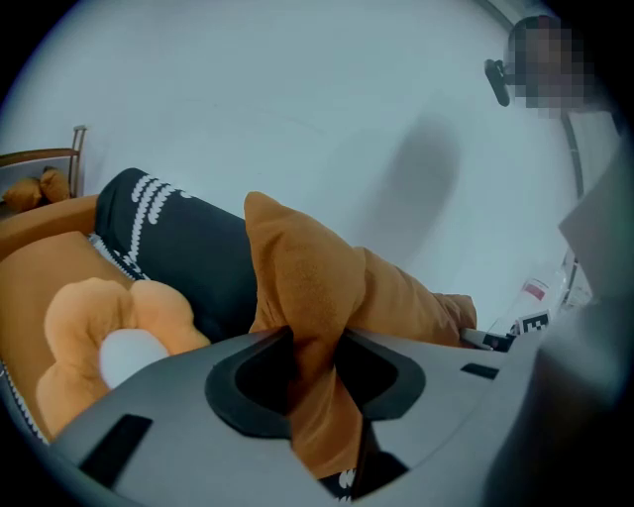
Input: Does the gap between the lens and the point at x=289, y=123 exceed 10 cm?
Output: yes
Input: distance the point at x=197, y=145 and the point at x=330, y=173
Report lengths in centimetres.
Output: 39
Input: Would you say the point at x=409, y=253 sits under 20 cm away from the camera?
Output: no
